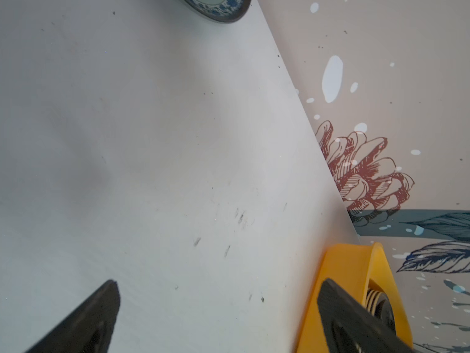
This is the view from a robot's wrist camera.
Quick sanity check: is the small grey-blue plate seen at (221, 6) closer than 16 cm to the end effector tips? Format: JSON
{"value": false}
